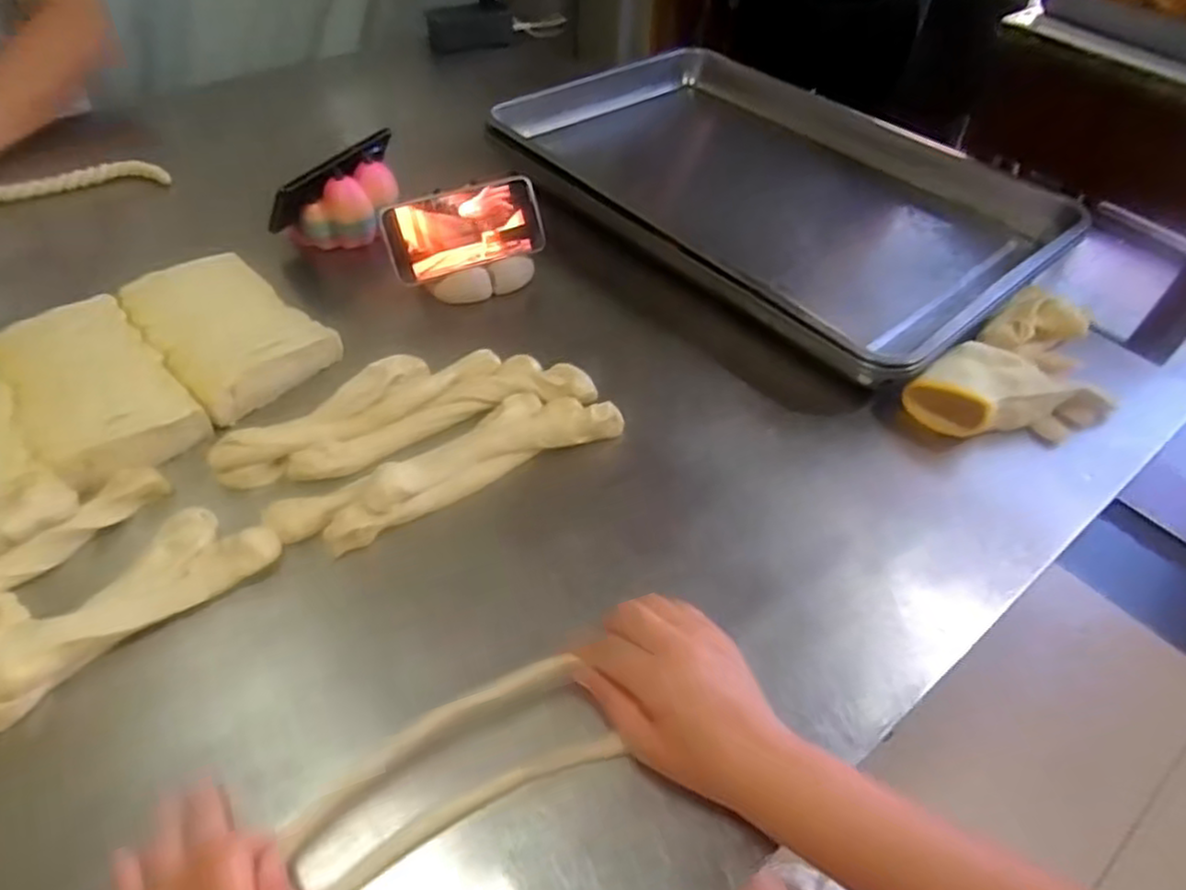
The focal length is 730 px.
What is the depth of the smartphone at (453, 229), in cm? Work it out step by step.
Opposite edges: (388, 249), (539, 208)
Physical size across the view ~ 15.0 cm
Size in the image = sqrt((539 - 388)**2 + (249 - 208)**2) = 156 px
Distance = focal length * physical size / size in the image = 730 * 15.0 / 156 = 70.2 cm
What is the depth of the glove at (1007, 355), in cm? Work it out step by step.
Opposite edges: (900, 399), (1111, 399)
Physical size across the view ~ 18.2 cm
Size in the image = 1111 - 900 = 211 px
Distance = focal length * physical size / size in the image = 730 * 18.2 / 211 = 63.0 cm
